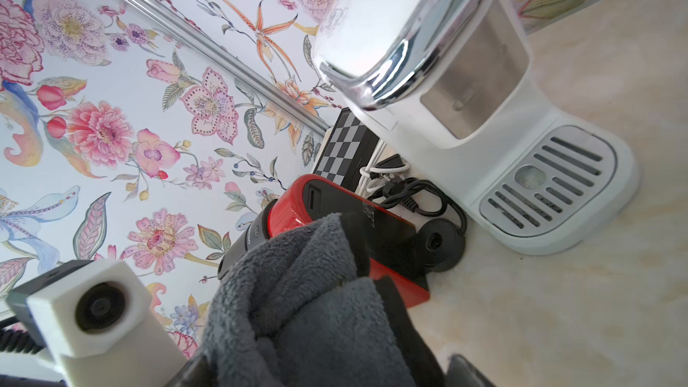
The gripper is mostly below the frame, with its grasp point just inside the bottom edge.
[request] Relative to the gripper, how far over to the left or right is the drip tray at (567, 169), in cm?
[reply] To line the gripper up with the drip tray at (567, 169), it needs to move 21.0 centimeters right.
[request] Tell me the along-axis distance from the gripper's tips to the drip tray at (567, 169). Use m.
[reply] Measured along the approach axis, the fingertips are short of the drip tray at (567, 169) by 0.167 meters.
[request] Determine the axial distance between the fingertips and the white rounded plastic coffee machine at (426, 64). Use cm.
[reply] In the gripper's forward direction, the gap from the tips to the white rounded plastic coffee machine at (426, 64) measures 7.4 centimeters.
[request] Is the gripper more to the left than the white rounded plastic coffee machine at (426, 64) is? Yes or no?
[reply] yes
